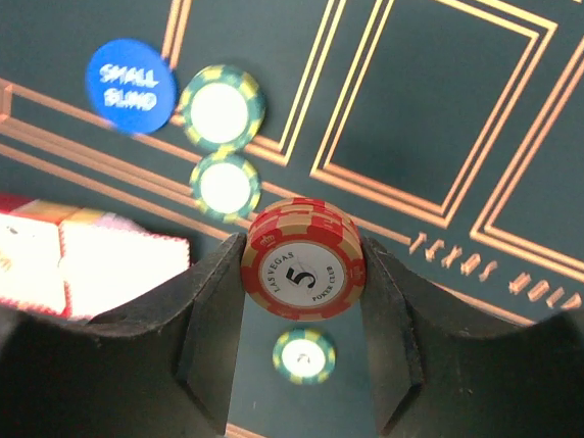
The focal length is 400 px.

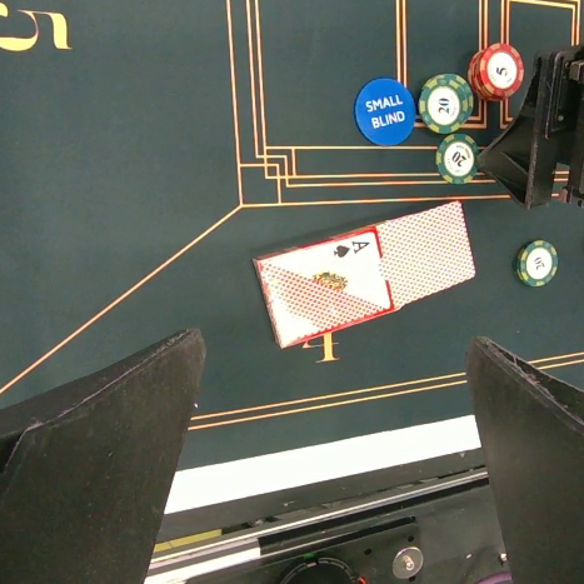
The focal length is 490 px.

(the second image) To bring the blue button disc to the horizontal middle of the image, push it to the left.
